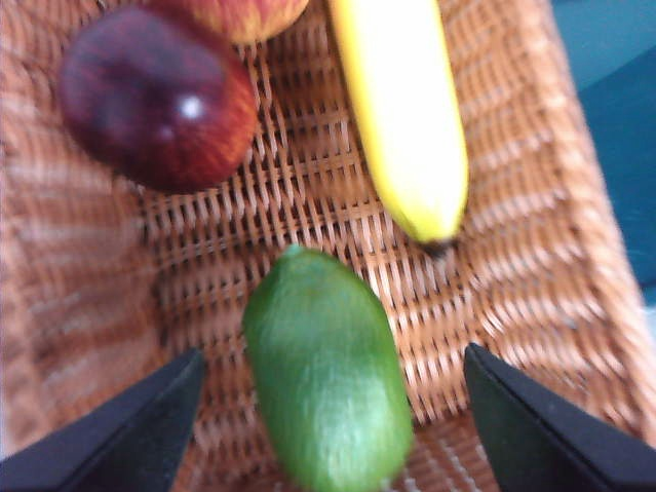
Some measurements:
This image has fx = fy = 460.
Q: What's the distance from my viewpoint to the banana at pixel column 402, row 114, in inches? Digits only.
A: 7.0
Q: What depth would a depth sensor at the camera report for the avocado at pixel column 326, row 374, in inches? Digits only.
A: 5.6
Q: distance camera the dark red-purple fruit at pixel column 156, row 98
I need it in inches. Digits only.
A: 5.8
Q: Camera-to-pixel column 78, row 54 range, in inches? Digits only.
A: 6.0
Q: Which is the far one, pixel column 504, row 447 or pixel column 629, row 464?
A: pixel column 504, row 447
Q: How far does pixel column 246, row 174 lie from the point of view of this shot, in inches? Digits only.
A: 8.2
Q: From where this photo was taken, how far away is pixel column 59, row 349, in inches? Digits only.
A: 5.9
